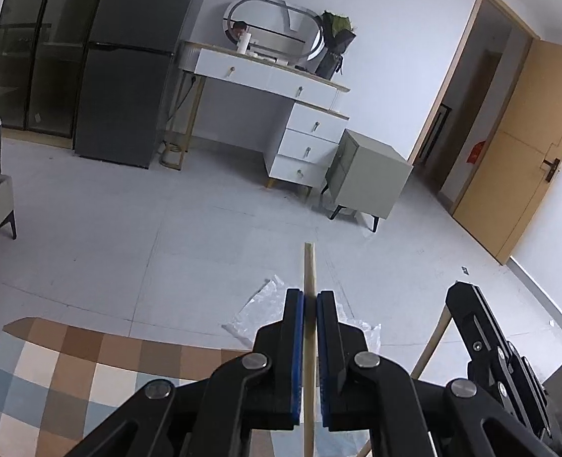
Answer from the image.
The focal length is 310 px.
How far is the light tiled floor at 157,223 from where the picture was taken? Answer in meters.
About 1.262 meters from the camera.
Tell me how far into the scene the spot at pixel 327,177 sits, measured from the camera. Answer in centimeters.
It's 193.2 centimeters away.
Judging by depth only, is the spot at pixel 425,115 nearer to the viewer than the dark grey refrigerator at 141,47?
nope
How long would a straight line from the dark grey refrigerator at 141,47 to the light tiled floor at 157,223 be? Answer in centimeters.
~86.8 centimeters
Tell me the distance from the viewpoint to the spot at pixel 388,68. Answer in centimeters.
Around 191.3 centimeters.
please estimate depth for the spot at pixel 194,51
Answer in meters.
1.339 meters.
